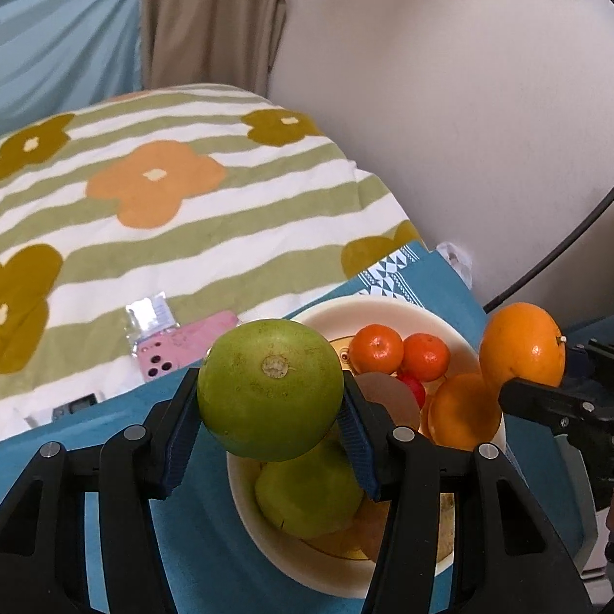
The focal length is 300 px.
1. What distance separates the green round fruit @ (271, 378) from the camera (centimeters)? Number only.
8.4
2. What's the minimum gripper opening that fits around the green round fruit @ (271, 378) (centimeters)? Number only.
4.7
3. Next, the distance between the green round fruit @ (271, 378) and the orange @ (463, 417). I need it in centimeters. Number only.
14.6
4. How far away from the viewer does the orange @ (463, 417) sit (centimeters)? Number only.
14.8
